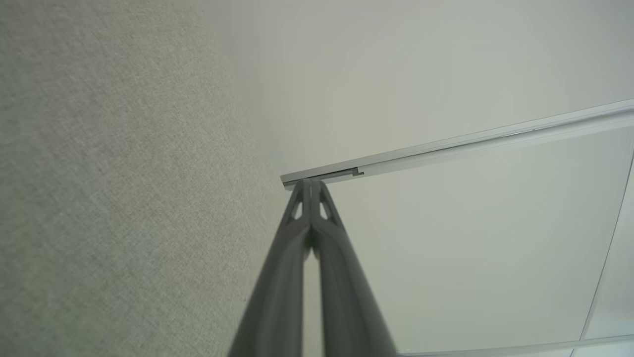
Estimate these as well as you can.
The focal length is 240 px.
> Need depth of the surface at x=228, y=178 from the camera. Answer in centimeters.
That's 27.3 cm.
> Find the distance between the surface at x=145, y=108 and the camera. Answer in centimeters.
That's 18.9 cm.
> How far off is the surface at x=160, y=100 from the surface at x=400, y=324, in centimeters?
I get 125.9 cm.
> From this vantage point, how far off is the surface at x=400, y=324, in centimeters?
The depth is 107.3 cm.
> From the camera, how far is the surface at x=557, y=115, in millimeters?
It's 620 mm away.
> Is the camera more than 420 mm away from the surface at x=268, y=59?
yes
